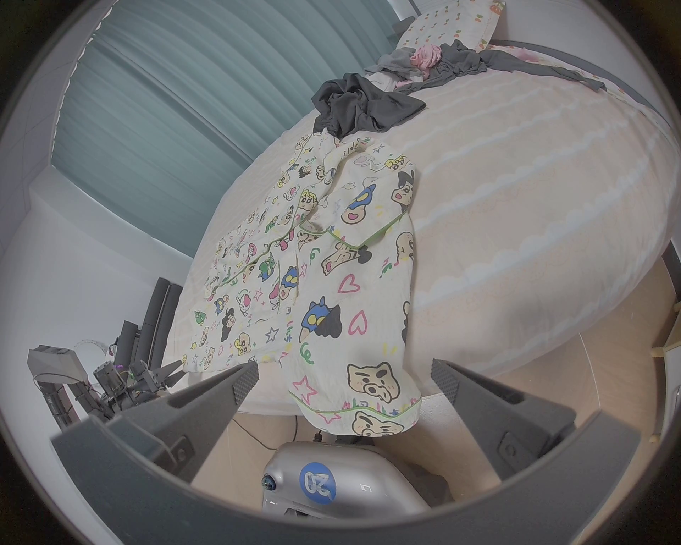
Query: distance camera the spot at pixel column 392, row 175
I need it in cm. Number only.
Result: 19.4
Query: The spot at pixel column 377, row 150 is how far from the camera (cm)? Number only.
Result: 27.1
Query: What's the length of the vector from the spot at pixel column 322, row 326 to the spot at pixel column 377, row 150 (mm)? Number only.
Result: 286
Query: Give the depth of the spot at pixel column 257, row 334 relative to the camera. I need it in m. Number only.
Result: 0.247
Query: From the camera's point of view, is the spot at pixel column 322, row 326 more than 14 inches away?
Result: no
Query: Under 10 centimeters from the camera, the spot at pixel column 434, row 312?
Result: no
